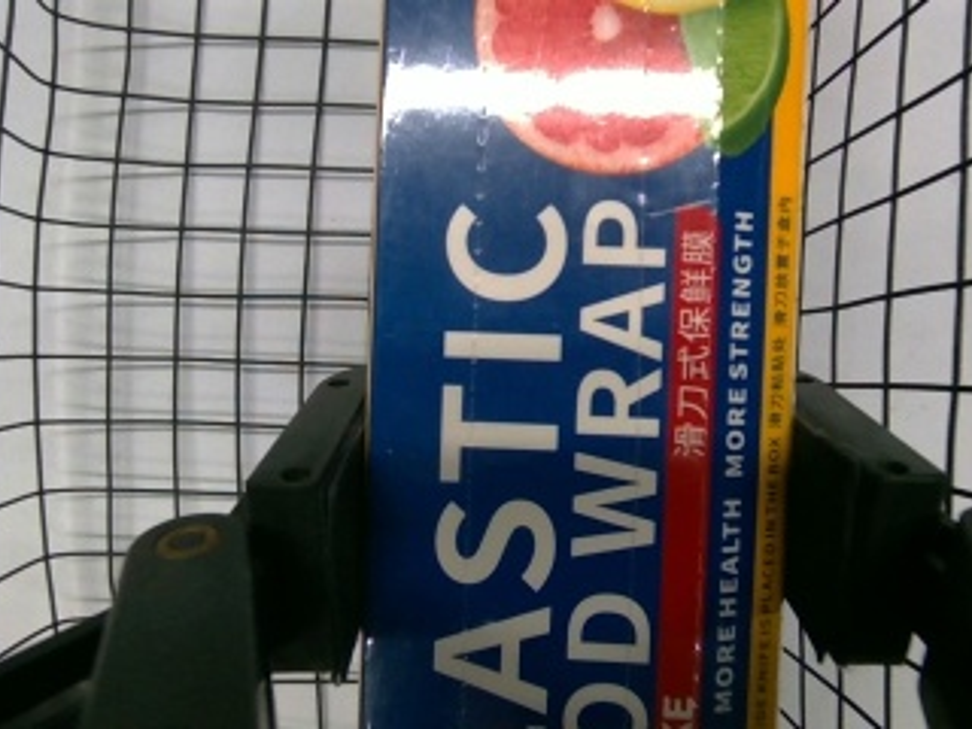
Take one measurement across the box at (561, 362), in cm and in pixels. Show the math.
Physical size: about 4.4 cm
Opposite edges: (376, 359), (795, 368)
Size in pixels = sqrt((795 - 376)^2 + (368 - 359)^2) = 419 px
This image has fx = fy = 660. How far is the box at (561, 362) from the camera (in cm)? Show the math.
Depth = focal length * physical size / size in pixels = 660 * 4.4 / 419 = 6.9 cm
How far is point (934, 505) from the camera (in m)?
0.062
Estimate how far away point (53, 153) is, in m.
0.132
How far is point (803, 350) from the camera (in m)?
0.139
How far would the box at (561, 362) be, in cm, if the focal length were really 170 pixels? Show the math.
Depth = focal length * physical size / size in pixels = 170 * 4.4 / 419 = 1.8 cm
